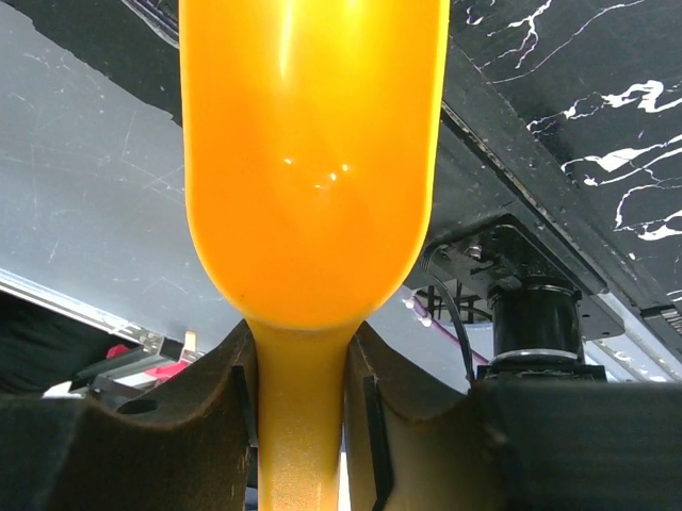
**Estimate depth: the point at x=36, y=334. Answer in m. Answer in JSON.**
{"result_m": 0.780}

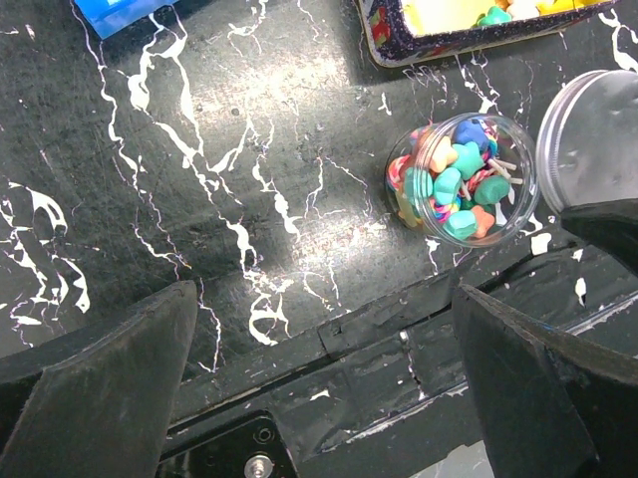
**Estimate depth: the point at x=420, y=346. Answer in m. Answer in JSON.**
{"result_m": 0.335}

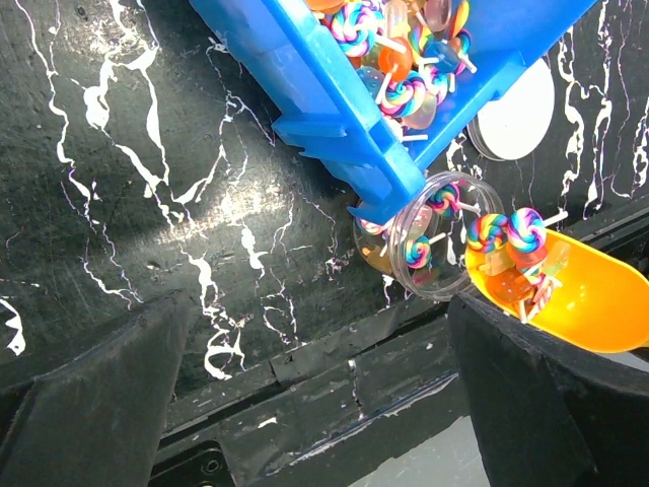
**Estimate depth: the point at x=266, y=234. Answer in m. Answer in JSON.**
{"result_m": 0.284}

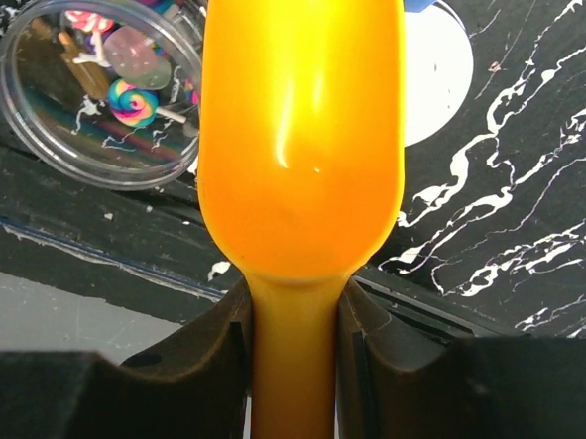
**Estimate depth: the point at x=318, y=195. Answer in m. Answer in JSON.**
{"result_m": 0.109}

